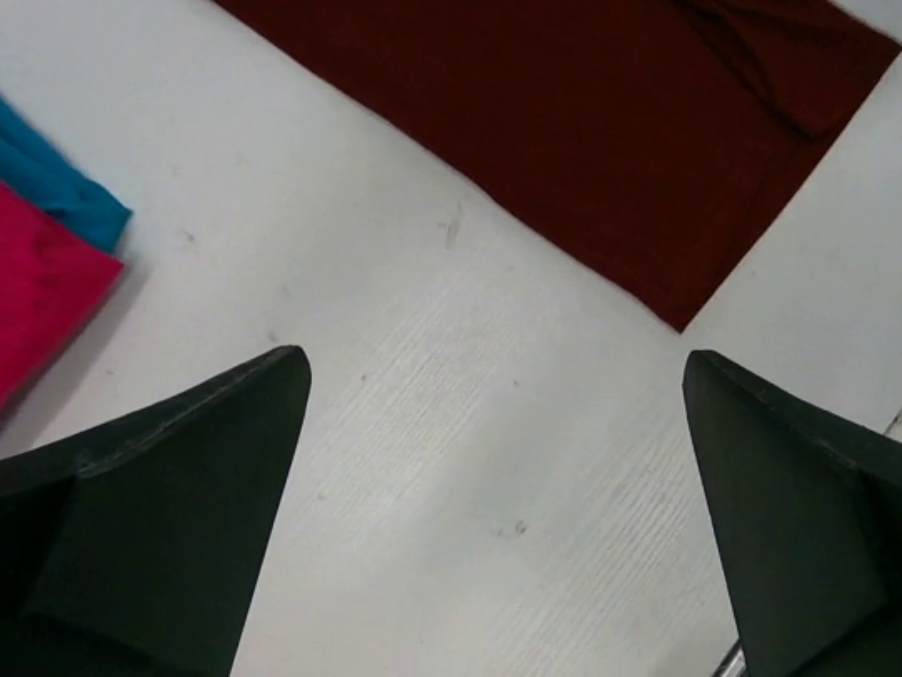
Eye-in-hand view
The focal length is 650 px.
Is the maroon cloth near (572, 35) beyond where the jaws end up after a 50 centimetres advance along their pointing direction? Return a boolean.
=> False
